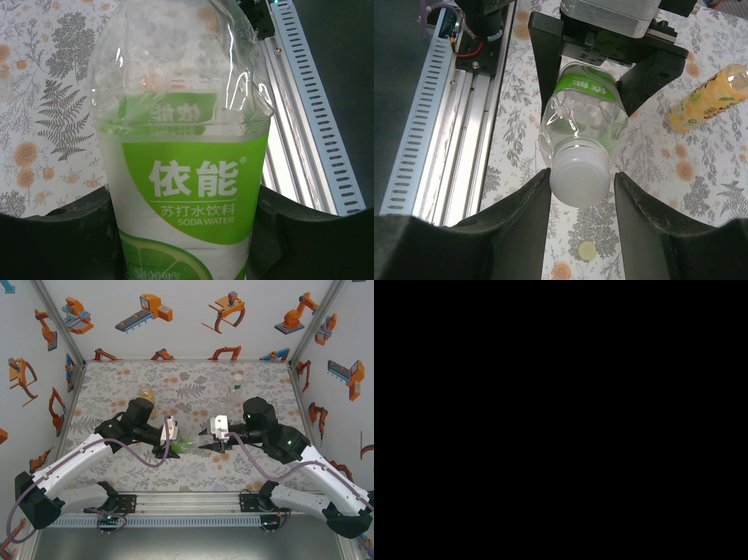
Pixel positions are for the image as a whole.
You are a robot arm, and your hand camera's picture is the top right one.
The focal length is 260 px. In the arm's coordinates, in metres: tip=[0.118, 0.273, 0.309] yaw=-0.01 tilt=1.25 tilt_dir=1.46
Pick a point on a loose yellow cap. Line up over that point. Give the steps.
Loose yellow cap: pixel (585, 251)
Where the gripper would land: (582, 176)
Gap right in the picture ≈ 0.093 m
Gap up in the picture ≈ -0.050 m
Picture right, in the arm's axes = (cos(yaw), sin(yaw)) = (cos(-0.01), sin(-0.01)) = (1.000, -0.010)
Picture up, in the arm's axes = (-sin(yaw), cos(yaw)) = (0.010, 1.000)
Move = gap right × picture right + gap up × picture up = 0.093 × (1.000, -0.010) + (-0.050) × (0.010, 1.000) = (0.092, -0.051) m
Goal = tip + move = (0.118, 0.273) + (0.092, -0.051) = (0.210, 0.222) m
Distance to move = √(0.092² + (-0.051)²) = 0.105 m
Lined up to begin with (within 0.02 m)? 0.105 ≥ 0.02, so no
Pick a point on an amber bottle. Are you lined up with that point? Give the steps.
Amber bottle: pixel (716, 95)
Where the gripper would land: (582, 176)
Gap right in the picture ≈ 0.267 m
Gap up in the picture ≈ 0.190 m
Picture right, in the arm's axes = (cos(yaw), sin(yaw)) = (cos(-0.01), sin(-0.01)) = (1.000, -0.010)
Picture up, in the arm's axes = (-sin(yaw), cos(yaw)) = (0.010, 1.000)
Move = gap right × picture right + gap up × picture up = 0.267 × (1.000, -0.010) + 0.190 × (0.010, 1.000) = (0.269, 0.187) m
Goal = tip + move = (0.118, 0.273) + (0.269, 0.187) = (0.387, 0.460) m
Distance to move = √(0.269² + 0.187²) = 0.328 m
Lined up (within 0.02 m)? 0.328 ≥ 0.02, so no
